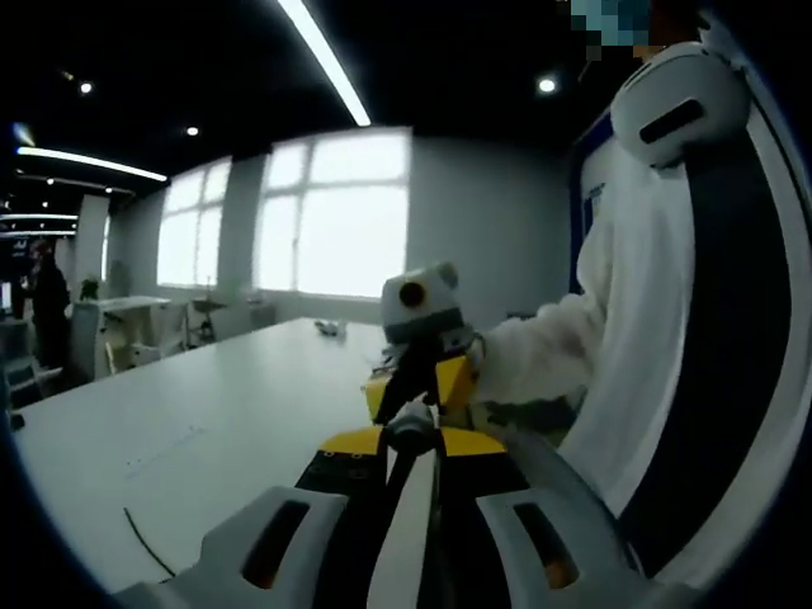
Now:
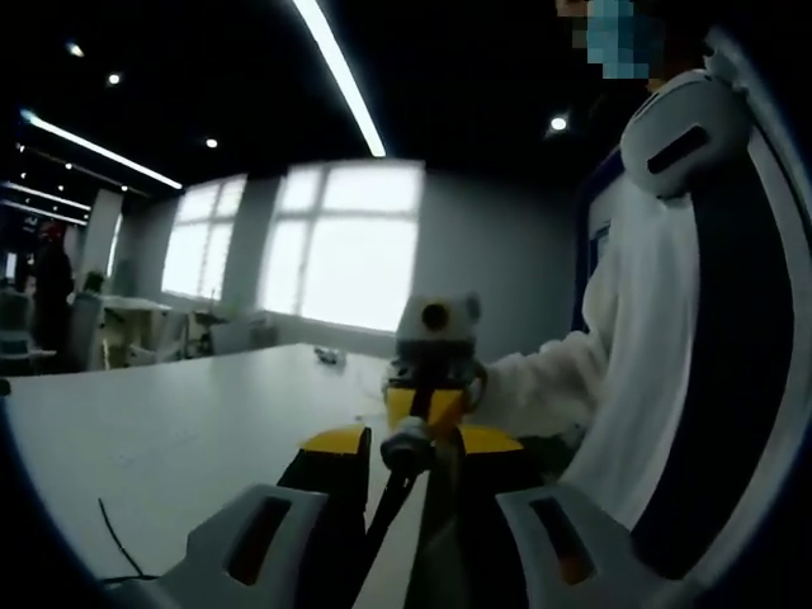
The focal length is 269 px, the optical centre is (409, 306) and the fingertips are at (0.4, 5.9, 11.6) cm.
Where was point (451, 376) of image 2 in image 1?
[448, 348]
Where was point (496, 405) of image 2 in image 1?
[499, 372]
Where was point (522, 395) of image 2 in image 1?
[523, 360]
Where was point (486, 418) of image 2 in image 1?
[490, 385]
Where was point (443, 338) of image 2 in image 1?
[425, 314]
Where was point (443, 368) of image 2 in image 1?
[437, 343]
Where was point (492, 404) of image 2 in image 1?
[495, 371]
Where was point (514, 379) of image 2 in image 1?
[514, 345]
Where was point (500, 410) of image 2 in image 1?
[503, 376]
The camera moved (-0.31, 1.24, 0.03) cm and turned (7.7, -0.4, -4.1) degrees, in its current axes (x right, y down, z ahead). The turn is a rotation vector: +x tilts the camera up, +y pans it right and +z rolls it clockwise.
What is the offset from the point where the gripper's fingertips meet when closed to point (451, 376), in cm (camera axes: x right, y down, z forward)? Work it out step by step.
Same point in image 1: (448, 348)
Lens distortion: too large to triangulate
Estimated depth ~ 21.3 cm
Right of the camera ~ 3.4 cm
Down from the camera ~ 5.7 cm
Offset = (right, down, depth) - fingertips = (3.4, 5.7, 21.3) - (0.4, 5.9, 11.6) = (3.0, -0.2, 9.7) cm
Would closing now pinch that exact spot? no
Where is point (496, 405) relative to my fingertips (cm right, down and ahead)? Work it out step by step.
Same point in image 1: (499, 372)
Lens distortion: too large to triangulate
Estimated depth ~ 31.7 cm
Right of the camera ~ 11.2 cm
Down from the camera ~ 12.7 cm
Offset = (right, down, depth) - fingertips = (11.2, 12.7, 31.7) - (0.4, 5.9, 11.6) = (10.8, 6.8, 20.1) cm
Would closing now pinch that exact spot? no
